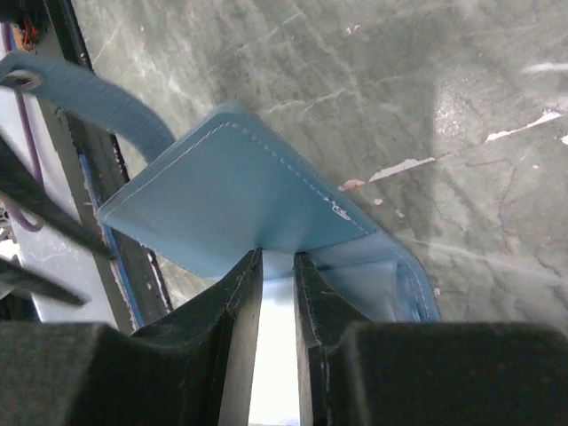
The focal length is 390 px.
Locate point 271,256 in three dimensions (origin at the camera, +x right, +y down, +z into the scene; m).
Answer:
(-0.005, 0.017, 0.152)

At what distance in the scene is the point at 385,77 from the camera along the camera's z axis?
12.3cm

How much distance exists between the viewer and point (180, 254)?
162 millimetres

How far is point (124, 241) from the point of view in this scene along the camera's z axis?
12.27 inches

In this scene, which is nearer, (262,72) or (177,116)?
(262,72)

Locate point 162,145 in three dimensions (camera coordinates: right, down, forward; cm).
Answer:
(-4.3, -2.4, 13.6)

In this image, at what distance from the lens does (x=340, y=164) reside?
14.4 cm

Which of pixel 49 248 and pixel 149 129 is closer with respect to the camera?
pixel 149 129

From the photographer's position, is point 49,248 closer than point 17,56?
No

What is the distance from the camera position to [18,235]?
25.16 inches

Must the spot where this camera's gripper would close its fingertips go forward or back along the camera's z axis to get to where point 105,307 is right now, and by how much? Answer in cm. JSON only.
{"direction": "forward", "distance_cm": 23.6}

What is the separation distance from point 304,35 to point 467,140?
70 millimetres

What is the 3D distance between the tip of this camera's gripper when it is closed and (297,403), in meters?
0.094

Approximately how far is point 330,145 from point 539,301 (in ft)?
0.274

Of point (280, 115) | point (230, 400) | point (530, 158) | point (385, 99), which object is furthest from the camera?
point (280, 115)

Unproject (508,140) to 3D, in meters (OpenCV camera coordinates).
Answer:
(0.061, -0.020, 0.102)

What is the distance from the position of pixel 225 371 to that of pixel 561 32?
0.106 meters

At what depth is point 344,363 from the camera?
3.4 centimetres

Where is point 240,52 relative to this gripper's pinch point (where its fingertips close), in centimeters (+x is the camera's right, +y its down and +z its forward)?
(-1.6, -8.8, 1.8)

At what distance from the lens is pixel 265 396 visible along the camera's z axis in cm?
22.0

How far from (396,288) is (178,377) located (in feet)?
0.314

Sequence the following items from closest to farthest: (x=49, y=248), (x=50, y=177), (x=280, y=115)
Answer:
1. (x=280, y=115)
2. (x=50, y=177)
3. (x=49, y=248)

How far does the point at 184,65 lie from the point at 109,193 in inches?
6.07

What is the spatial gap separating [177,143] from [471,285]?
0.098 m

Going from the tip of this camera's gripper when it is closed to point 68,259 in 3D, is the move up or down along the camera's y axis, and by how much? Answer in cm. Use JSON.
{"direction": "down", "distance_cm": 3.5}

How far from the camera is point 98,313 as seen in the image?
40.7 centimetres

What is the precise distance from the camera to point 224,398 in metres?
0.069
